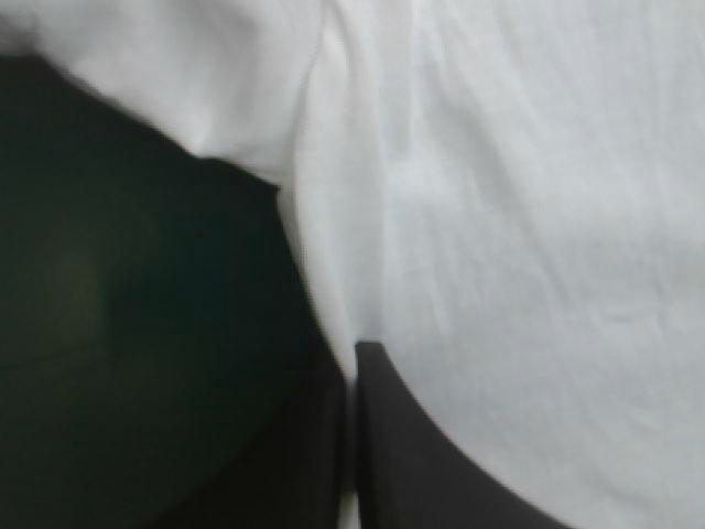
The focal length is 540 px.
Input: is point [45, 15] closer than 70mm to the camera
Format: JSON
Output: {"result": false}
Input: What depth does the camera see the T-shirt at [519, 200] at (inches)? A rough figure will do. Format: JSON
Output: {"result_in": 5}
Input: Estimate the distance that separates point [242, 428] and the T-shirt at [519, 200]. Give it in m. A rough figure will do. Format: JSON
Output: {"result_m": 0.08}
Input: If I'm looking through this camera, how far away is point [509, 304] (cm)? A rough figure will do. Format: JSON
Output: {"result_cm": 13}
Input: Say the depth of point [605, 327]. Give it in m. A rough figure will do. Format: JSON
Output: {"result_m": 0.13}
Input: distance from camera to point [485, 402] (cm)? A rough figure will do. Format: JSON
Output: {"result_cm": 13}
